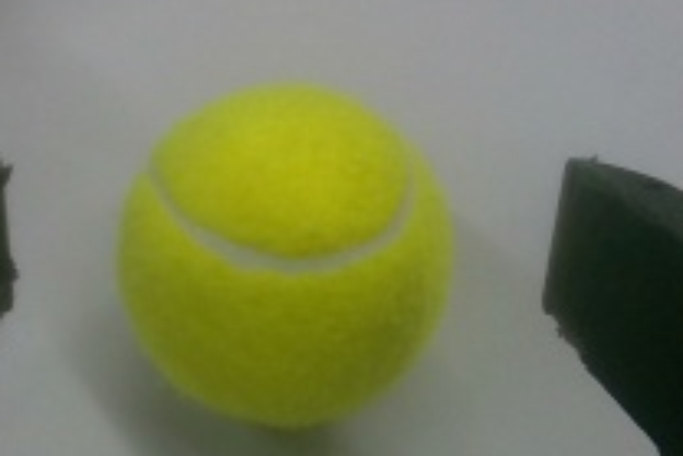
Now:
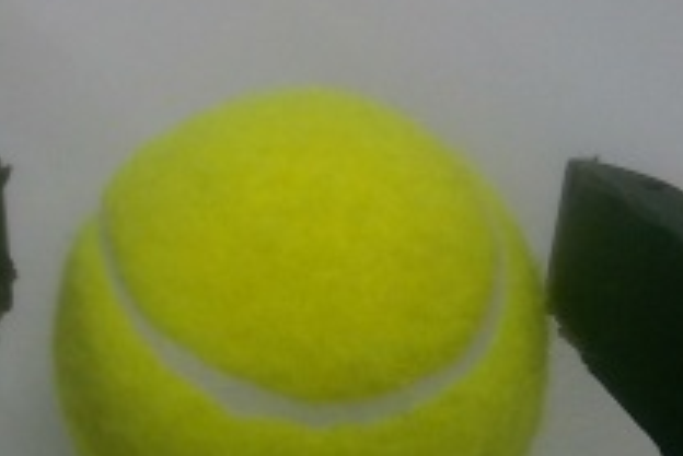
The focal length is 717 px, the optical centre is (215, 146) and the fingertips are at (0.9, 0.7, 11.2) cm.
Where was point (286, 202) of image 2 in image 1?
[272, 142]
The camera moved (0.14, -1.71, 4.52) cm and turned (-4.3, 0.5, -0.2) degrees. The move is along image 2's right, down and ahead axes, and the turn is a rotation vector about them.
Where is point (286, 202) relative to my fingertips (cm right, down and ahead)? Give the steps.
Same point in image 1: (272, 142)
Lens distortion: small
Without the rotation = (272, 142) rotated by (4.3, -0.5, 0.2) degrees = (266, 88)
Shift in y = 88 − 202 = -114 px
Pixels from centre = 88 − 146 = -58 px
Depth = (focal length × move down − pixels from centre × move ahead) ÷ shift = (717 × (-1.71) − (-58) × 4.52) ÷ (-114) = (-1226.07 − (-262.16)) ÷ (-114) = -963.91 ÷ (-114) = 8.5 cm
Right of the camera = (x − centre x) × depth ÷ focal length = (286 − 215) × 8.5 ÷ 717 = 0.8 cm
Down from the camera = (y − centre y) × depth ÷ focal length = (202 − 146) × 8.5 ÷ 717 = 0.7 cm
From the fingertips = (right, down, depth) − fingertips = (0.8, 0.7, 8.5) − (0.9, 0.7, 11.2) = (-0.1, 0.0, -2.7) cm
Would the fingertips close on that exact spot? maybe
